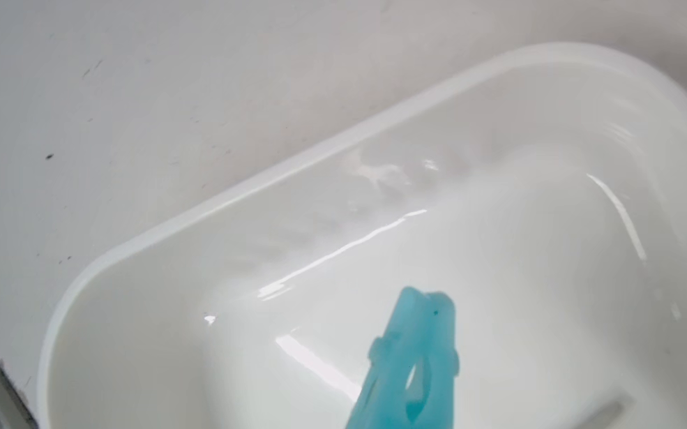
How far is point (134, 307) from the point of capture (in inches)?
8.29

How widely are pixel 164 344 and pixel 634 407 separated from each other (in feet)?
0.667

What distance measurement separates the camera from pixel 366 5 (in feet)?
0.741

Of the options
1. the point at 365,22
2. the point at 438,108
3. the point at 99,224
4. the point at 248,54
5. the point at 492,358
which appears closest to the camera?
the point at 438,108

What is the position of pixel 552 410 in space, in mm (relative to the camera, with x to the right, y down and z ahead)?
(84, 73, 173)

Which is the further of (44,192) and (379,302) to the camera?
(44,192)

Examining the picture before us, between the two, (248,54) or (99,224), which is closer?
(248,54)

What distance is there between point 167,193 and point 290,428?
128 mm

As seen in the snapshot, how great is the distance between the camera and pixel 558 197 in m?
0.182

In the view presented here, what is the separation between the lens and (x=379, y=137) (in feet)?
0.519

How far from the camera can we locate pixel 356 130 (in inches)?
6.15

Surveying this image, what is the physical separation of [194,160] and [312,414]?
132 mm

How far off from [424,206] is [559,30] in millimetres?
88

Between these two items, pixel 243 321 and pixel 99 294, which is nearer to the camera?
pixel 99 294

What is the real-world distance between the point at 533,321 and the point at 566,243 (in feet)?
0.107

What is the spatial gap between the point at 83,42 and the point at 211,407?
0.675 ft

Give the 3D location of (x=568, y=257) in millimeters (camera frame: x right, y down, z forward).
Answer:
(91, 16, 178)

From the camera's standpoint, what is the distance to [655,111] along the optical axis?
0.124m

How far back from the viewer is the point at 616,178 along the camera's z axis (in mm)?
174

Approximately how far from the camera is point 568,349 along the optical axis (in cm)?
17.3

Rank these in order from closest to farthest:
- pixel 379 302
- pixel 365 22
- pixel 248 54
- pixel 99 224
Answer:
pixel 379 302
pixel 365 22
pixel 248 54
pixel 99 224

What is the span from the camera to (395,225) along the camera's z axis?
20.6 cm

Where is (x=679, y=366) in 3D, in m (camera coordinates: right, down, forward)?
(0.126, 0.053, 0.158)
